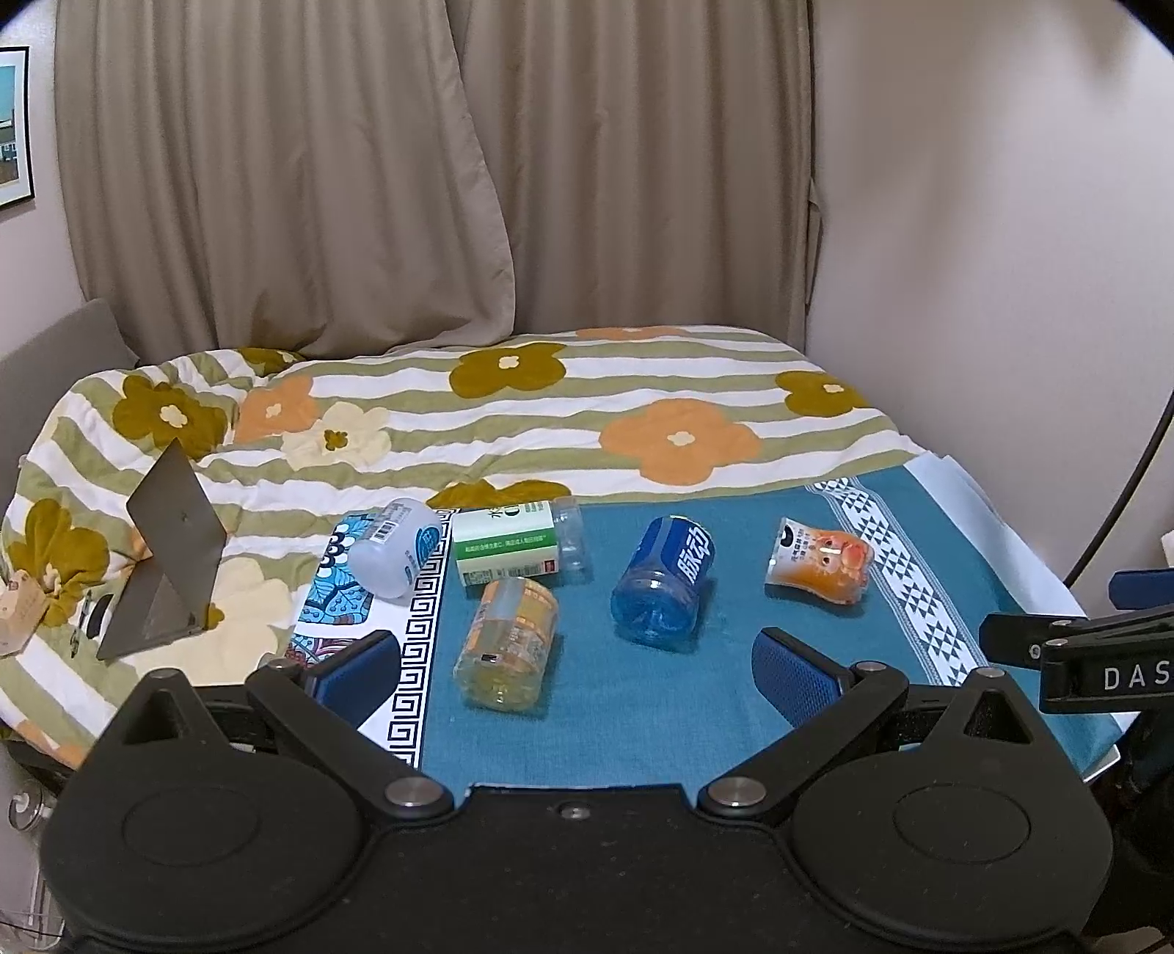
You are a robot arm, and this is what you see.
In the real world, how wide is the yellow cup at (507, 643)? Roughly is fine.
6 cm.
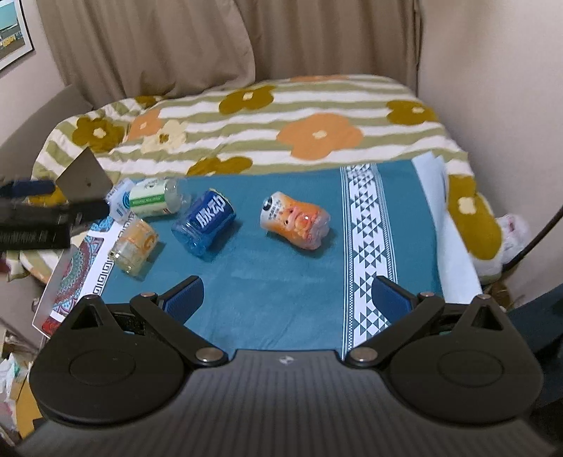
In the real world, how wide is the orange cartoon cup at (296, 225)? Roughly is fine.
5 cm.
